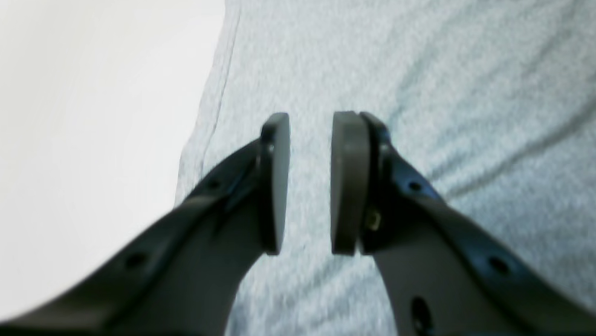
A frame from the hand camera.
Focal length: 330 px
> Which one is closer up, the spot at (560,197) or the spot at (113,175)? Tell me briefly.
The spot at (560,197) sits closer.
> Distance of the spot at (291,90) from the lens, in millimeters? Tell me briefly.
284 mm or so.
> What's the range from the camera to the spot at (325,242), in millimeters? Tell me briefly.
It's roughly 227 mm from the lens.
